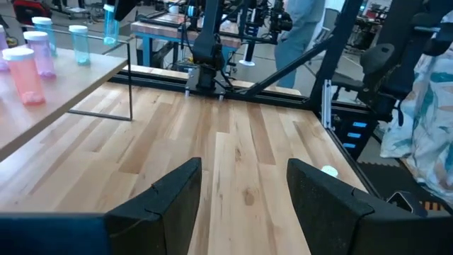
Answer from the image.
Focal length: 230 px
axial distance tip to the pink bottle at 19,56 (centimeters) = 16.7
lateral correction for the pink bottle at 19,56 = left
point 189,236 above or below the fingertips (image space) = below
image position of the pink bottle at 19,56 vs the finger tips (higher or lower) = higher
